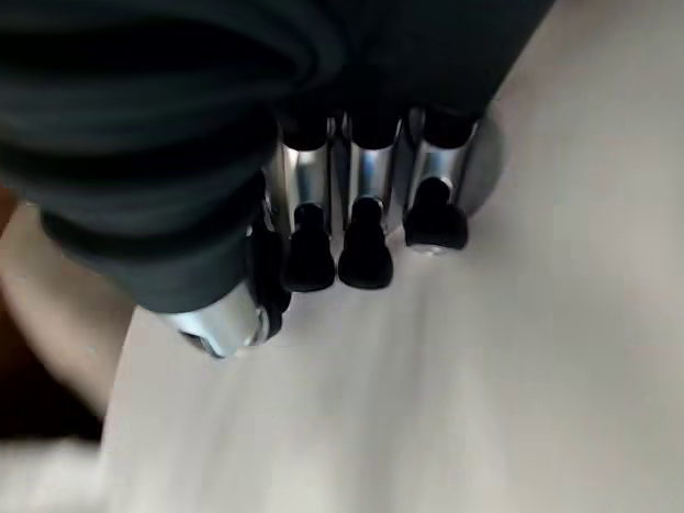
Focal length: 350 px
does the camera sit more than 0.047 m from the point at 363,58 yes
How much extra distance from the camera does the point at 556,488 have compared with the point at 419,54? Tell me briefly. Roughly 0.028 m.
So is the point at 349,461 further from the camera than 0.2 m, would you say? no
How much further from the lens than the point at 118,17 is the point at 468,19? Tell me briefly. Close to 0.025 m.
Let me know the depth of the point at 604,311. Tell me briefly. Close to 0.124 m.
What distance is there between the point at 556,488 and the point at 349,461? Tell me briefly. The distance is about 0.066 m.
